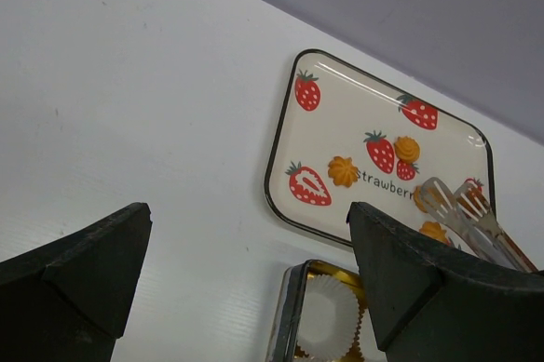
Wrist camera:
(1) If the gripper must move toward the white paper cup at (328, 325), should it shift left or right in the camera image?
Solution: right
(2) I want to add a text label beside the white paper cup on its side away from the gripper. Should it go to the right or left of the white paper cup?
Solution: right
